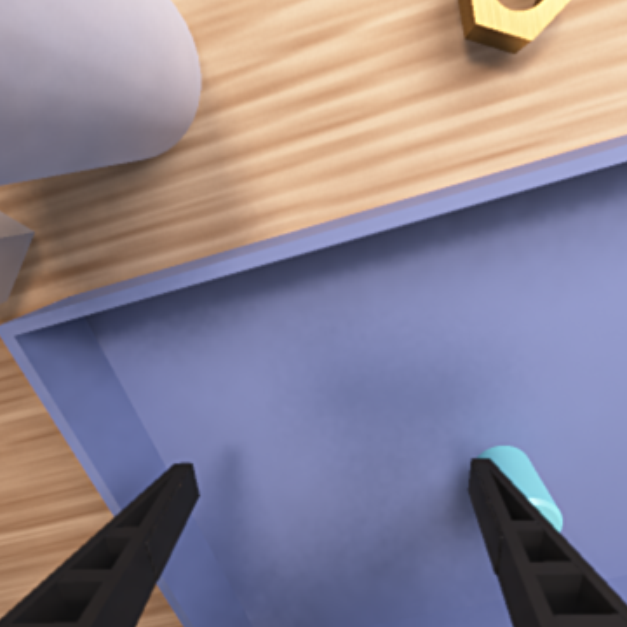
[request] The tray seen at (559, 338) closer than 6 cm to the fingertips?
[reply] nope
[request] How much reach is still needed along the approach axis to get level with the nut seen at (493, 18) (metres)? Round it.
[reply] around 0.03 m
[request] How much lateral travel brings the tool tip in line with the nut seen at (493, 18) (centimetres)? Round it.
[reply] 4 cm to the right
